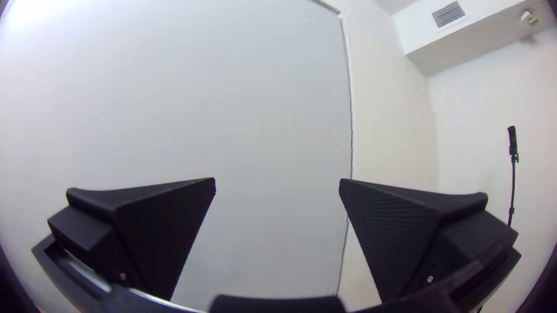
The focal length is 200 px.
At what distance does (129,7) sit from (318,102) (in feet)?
2.191

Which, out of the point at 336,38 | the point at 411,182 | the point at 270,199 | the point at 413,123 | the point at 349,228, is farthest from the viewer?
the point at 413,123

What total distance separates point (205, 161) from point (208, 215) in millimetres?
124

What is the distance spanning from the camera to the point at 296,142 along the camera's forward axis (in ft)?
1.784

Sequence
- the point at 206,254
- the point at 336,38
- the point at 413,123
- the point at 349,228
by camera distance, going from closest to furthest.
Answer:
1. the point at 206,254
2. the point at 349,228
3. the point at 336,38
4. the point at 413,123

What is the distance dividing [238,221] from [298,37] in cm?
59.4

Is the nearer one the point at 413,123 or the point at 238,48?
the point at 238,48

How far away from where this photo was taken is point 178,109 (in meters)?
0.413

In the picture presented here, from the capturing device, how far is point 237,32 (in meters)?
0.521

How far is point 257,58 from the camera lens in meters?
0.536

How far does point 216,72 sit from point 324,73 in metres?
0.363

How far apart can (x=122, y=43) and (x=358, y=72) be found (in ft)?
2.704

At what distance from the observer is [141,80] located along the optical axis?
14.81 inches

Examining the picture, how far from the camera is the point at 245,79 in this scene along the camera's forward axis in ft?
1.661

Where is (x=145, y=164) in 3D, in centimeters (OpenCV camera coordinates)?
(-28.5, 6.8, 35.6)

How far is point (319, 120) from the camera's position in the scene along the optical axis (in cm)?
59.8

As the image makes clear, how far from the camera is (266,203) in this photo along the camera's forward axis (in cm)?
47.2

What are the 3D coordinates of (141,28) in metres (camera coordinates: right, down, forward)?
(-0.368, -0.280, 0.386)

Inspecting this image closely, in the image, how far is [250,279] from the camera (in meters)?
0.408

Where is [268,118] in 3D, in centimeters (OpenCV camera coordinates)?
(-2.6, -3.7, 51.8)

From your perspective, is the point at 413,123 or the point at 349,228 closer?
the point at 349,228

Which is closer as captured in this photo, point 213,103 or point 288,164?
point 213,103

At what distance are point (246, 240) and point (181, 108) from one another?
34.8 centimetres
